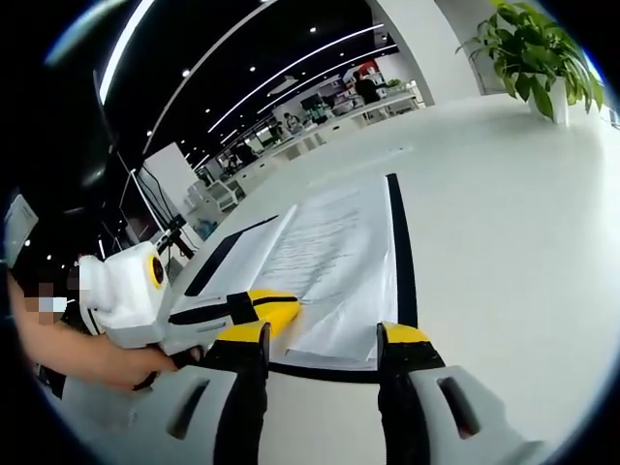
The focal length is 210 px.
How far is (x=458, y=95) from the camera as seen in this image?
1.640 meters

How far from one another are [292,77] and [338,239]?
6485 millimetres

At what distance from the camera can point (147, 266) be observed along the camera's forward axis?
0.113m

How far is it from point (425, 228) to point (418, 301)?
9.1 cm

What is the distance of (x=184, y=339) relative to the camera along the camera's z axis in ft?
0.385

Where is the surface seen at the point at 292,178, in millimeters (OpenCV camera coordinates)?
(-94, -207, 706)

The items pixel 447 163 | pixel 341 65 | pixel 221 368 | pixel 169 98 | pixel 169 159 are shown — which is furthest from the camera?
pixel 341 65

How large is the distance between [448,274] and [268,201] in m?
0.567

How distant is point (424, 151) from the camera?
13.87 inches

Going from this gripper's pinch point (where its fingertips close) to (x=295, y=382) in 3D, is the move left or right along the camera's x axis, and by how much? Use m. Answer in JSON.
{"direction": "left", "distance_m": 0.022}

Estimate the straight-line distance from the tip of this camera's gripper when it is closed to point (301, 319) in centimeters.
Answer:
5.4

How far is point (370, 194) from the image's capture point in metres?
0.304

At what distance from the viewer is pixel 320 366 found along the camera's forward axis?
0.450 ft

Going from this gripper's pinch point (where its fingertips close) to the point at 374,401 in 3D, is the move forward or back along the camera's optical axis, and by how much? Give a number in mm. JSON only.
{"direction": "back", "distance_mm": 27}

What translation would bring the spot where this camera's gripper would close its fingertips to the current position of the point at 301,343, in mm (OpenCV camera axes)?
(-18, 25, 24)

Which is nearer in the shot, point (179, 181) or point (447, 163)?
point (447, 163)

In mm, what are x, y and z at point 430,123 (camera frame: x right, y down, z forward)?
(351, -355, 498)

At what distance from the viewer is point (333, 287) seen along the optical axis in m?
0.187

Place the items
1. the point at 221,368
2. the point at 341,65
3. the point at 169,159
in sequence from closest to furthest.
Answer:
the point at 221,368, the point at 169,159, the point at 341,65

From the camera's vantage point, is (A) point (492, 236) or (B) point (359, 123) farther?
(B) point (359, 123)

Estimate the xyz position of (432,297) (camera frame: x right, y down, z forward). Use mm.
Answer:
(90, 48, 138)

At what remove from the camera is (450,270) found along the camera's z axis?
0.478 ft

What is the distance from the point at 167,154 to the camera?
3.439 meters

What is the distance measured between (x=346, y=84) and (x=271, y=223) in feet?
16.984

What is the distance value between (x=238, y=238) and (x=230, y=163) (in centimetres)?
494.3

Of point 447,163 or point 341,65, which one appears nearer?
point 447,163

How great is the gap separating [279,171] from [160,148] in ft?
15.165
